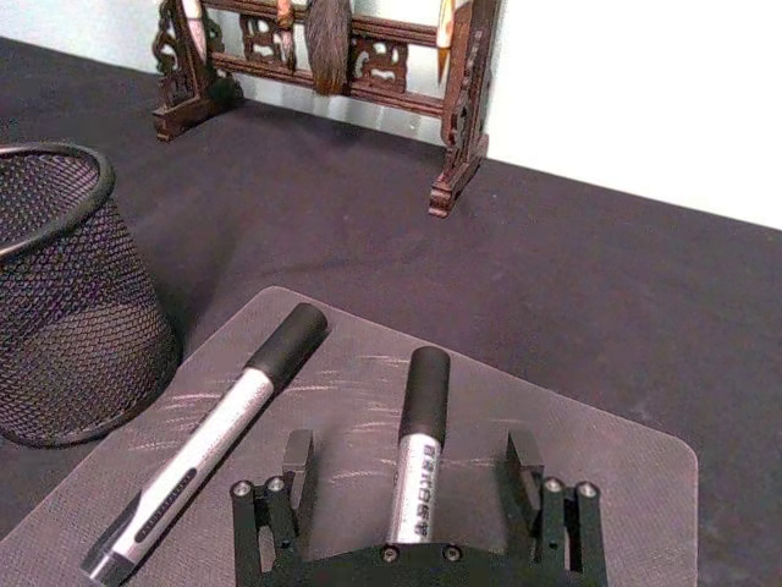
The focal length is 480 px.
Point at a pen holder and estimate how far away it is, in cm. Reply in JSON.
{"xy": [67, 307], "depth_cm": 16.9}
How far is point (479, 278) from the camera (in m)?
0.288
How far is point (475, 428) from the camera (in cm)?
21.3
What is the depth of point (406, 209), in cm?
34.1
